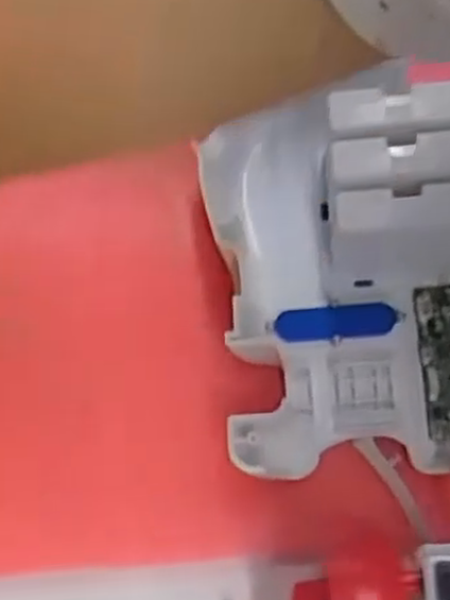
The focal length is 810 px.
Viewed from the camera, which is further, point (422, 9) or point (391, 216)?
point (391, 216)

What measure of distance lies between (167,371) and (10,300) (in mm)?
80

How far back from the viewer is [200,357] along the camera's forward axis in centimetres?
37.4

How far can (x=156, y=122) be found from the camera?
0.25 meters

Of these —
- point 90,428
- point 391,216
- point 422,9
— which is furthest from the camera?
point 90,428

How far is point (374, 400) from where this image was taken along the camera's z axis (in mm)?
357

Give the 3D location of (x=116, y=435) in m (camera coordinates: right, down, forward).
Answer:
(-0.050, 0.063, 0.367)

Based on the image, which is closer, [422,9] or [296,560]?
[422,9]

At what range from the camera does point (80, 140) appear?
251 millimetres

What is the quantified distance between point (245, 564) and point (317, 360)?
96 mm

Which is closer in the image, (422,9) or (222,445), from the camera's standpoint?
(422,9)

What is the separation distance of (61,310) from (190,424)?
8.0cm

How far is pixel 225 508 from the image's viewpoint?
0.35m

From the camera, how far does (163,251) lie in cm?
37.6

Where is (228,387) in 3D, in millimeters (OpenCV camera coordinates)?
(2, 40, 370)

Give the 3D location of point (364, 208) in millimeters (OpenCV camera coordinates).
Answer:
(57, -37, 335)

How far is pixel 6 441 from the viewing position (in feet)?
1.20

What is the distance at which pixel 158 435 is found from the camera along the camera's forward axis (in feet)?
1.20

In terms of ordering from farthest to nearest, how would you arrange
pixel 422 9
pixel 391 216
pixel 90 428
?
pixel 90 428 > pixel 391 216 > pixel 422 9

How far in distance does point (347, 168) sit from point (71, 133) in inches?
5.32

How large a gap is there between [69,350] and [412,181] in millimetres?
170

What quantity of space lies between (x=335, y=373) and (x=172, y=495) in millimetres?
92

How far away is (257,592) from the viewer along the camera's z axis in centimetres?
34.3
